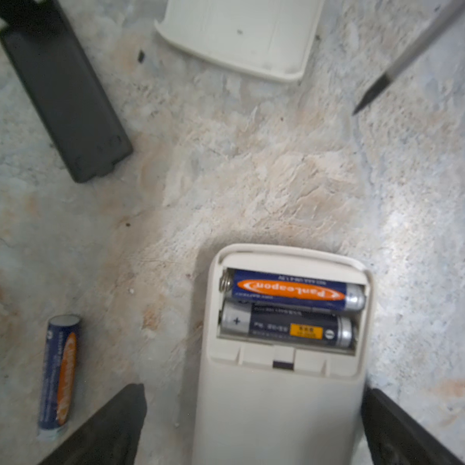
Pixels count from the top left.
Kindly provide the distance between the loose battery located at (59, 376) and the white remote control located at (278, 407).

0.079 meters.

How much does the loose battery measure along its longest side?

0.041 meters.

